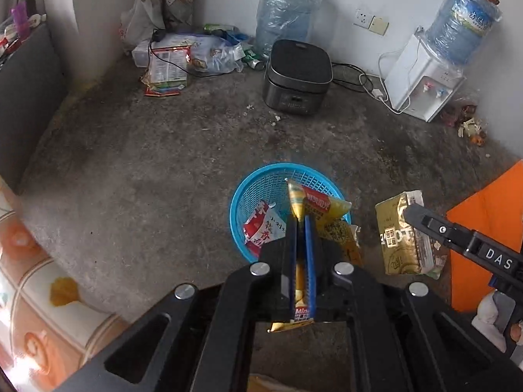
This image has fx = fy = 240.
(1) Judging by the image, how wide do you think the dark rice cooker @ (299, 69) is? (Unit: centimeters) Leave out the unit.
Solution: 22.5
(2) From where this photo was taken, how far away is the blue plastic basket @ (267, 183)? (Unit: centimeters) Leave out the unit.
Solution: 55.3
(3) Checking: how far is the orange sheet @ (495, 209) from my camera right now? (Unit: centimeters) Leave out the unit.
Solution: 61.3
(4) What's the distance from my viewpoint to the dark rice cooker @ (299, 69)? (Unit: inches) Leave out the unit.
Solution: 31.0
